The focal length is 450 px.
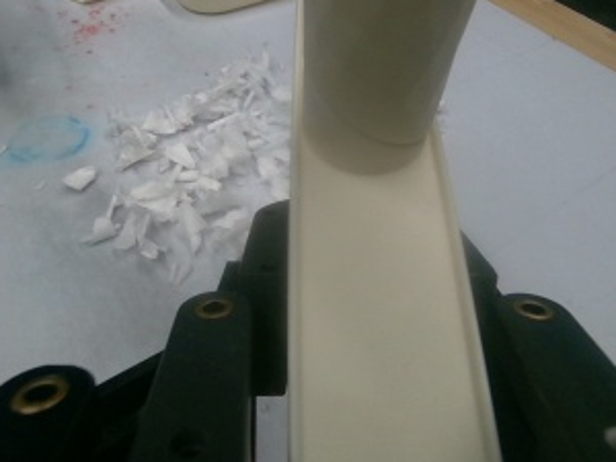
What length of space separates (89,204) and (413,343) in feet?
0.77

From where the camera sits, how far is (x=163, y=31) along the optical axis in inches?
14.25

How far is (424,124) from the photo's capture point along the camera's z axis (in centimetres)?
9.6

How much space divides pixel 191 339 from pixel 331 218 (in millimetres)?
35

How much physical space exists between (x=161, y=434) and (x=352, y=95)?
0.07 meters

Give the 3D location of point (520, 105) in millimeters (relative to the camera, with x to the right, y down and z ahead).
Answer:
(153, -90, 319)

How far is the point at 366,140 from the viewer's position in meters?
0.10

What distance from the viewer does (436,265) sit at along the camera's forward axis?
8.0 cm

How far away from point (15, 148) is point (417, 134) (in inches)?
10.93

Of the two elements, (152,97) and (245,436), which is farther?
(152,97)

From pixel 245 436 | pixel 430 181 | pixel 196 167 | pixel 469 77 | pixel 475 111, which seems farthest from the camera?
pixel 469 77

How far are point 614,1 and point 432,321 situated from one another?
6.553 ft

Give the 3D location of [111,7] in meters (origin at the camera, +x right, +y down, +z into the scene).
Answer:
(-0.169, -0.194, 0.382)

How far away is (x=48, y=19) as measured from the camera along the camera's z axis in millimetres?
369

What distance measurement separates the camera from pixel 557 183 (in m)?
0.27

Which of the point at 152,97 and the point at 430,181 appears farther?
the point at 152,97

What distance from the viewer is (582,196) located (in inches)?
10.54

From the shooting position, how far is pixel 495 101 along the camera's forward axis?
0.32 metres

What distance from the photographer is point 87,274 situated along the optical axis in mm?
227

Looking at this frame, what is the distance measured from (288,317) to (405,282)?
21mm

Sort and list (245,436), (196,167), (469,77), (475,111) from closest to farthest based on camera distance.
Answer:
1. (245,436)
2. (196,167)
3. (475,111)
4. (469,77)

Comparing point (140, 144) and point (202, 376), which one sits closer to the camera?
point (202, 376)

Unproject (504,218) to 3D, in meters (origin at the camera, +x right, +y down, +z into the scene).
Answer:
(0.113, -0.007, 0.256)
